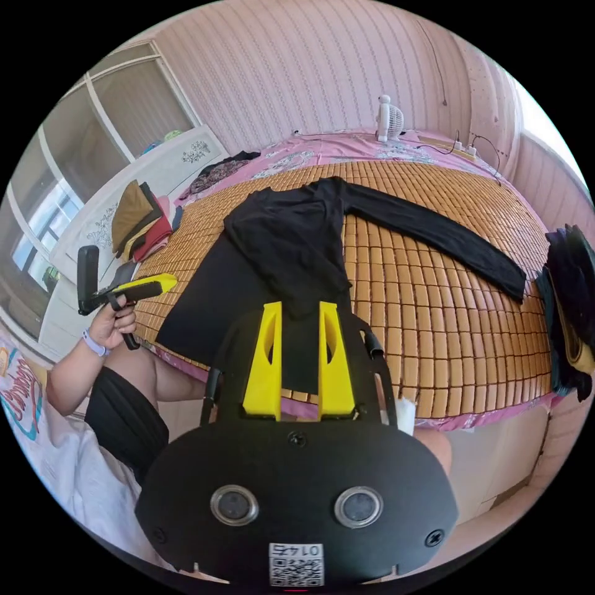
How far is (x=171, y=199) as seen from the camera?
1132 mm

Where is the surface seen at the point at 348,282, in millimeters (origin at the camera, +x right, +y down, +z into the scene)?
(89, -37, 307)

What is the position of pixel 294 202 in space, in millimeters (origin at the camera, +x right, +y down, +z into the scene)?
(-15, -325, 514)

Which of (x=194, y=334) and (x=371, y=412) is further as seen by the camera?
(x=194, y=334)

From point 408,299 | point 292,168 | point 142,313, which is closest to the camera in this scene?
point 408,299

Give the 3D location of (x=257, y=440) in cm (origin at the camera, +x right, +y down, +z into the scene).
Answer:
(-1.3, 4.3, 4.3)

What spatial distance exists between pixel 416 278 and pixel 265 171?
1.009 meters

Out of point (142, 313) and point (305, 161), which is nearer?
point (142, 313)

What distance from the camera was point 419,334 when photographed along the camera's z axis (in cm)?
23.6

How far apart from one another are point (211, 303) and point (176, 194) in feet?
5.098

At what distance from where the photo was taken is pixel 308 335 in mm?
283

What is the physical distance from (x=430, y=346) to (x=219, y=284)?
0.455 metres

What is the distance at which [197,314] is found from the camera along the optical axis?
37.5 cm

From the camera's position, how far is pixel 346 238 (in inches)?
14.71

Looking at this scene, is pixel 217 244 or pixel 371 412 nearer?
pixel 371 412

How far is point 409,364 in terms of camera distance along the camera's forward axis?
220mm

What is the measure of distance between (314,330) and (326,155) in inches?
38.71

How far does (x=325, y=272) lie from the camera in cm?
32.9

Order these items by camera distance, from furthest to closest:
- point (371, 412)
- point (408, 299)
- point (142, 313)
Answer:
point (142, 313) → point (408, 299) → point (371, 412)

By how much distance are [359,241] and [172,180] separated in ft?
5.861

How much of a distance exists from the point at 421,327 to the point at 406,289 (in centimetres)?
7.4

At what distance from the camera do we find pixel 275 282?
349mm

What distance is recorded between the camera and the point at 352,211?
40.7 centimetres
